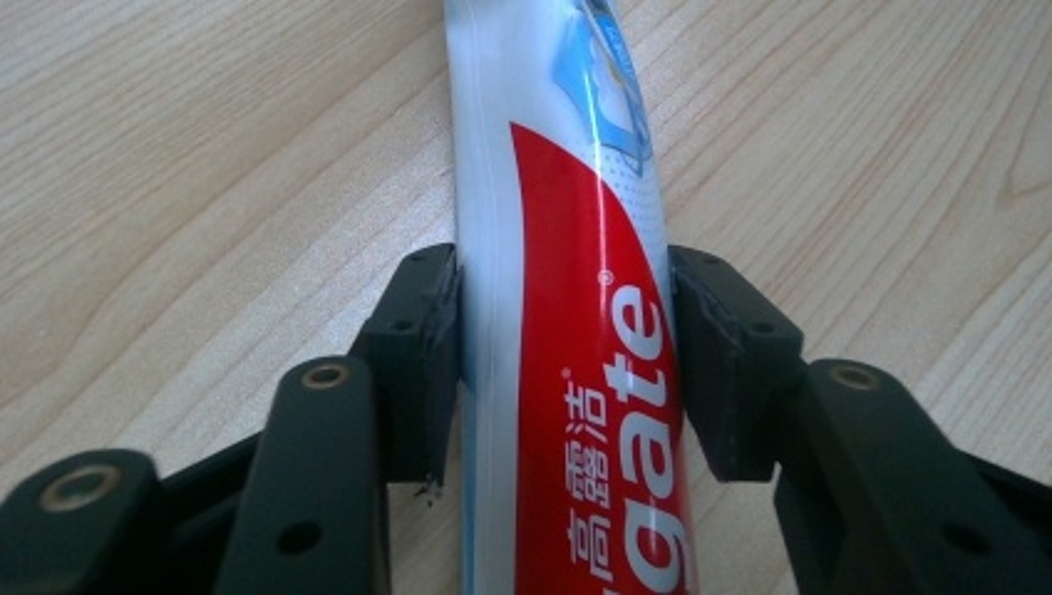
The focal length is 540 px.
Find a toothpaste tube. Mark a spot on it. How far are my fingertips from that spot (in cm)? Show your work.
Where the fingertips would meet: at (574, 307), depth ≈ 11.2 cm
Toothpaste tube: at (574, 477), depth ≈ 7.7 cm
Ahead = object depth − fingertip depth = 7.7 − 11.2 = -3.5 cm
Right of the fingertips ≈ -0.3 cm
Down from the fingertips ≈ 2.4 cm
Distance = √(ahead² + right² + down²) = √((-3.5)² + (-0.3)² + 2.4²) = 4.3 cm
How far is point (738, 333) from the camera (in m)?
0.074
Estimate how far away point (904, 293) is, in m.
0.127
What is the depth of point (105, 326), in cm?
11.1
